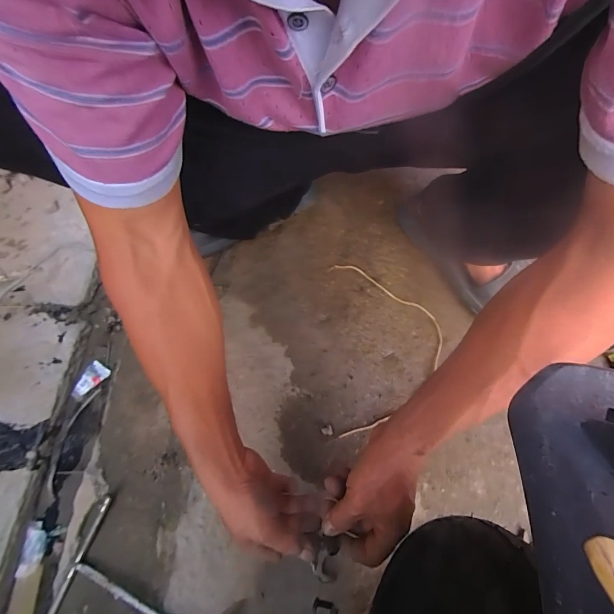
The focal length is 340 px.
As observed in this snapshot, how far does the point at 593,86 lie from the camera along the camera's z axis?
0.194 m

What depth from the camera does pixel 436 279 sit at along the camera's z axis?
0.561 m

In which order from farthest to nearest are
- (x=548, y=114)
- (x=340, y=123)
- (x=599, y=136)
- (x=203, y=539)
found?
(x=203, y=539)
(x=548, y=114)
(x=340, y=123)
(x=599, y=136)

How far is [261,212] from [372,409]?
0.335 m

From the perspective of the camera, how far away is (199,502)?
0.469 m

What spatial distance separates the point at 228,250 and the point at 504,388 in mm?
466

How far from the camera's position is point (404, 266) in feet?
1.915

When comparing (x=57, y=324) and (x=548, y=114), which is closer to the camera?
(x=548, y=114)

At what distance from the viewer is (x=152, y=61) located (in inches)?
8.36

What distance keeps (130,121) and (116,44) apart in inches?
1.66

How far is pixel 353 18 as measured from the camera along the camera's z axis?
17.4 centimetres

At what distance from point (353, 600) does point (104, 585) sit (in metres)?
0.321

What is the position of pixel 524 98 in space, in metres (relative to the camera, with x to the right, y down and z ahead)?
(0.254, -0.244, 0.395)

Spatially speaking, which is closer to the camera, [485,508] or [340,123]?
[340,123]

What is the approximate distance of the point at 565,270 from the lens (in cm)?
26.0

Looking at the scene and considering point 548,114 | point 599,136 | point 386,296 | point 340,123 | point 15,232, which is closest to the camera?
point 599,136

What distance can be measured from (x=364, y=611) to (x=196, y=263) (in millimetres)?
467

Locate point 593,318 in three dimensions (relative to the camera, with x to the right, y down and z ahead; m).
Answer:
(0.213, 0.009, 0.251)

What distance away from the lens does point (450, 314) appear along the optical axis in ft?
1.778

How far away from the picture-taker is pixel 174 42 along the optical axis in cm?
20.2

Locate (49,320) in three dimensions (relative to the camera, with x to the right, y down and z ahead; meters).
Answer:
(-0.433, 0.023, 0.569)

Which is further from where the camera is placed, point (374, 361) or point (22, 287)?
point (22, 287)

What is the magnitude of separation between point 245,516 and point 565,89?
55.4 cm
